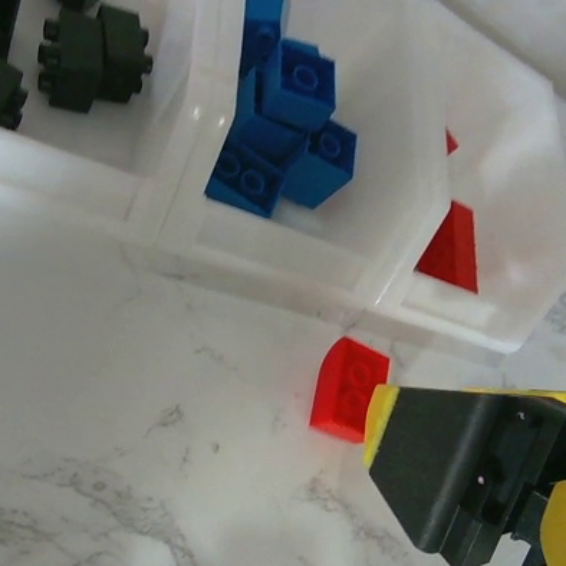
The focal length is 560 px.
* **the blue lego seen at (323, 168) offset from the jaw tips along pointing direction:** 23 cm
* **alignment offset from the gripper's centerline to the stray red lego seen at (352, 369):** 5 cm to the right, then 9 cm down
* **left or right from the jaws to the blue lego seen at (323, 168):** right
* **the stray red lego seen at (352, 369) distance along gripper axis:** 18 cm
